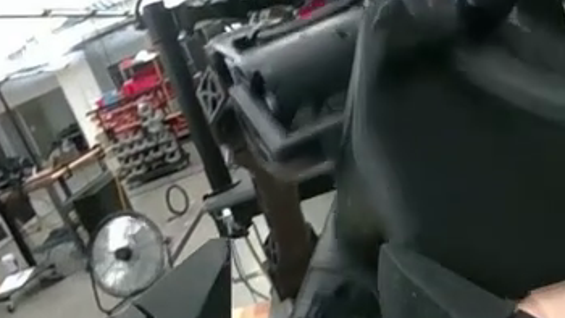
Prompt: How much distance lies between pixel (x=280, y=267) and pixel (x=142, y=231), point to point? Measure in centimeters.
Response: 261.7 cm

Prompt: what is distance of pixel (x=551, y=117) to the camera
Measure in centimeters.
Response: 11.9 cm

Prompt: Which is further off, pixel (x=142, y=231) or pixel (x=188, y=94)?
Response: pixel (x=142, y=231)

Prompt: Which is farther away in this picture, pixel (x=401, y=296) or pixel (x=375, y=270)?
Response: pixel (x=375, y=270)

Prompt: Please give distance of pixel (x=188, y=94) from pixel (x=375, y=270). Measure in centimeters.
Response: 87.7 cm

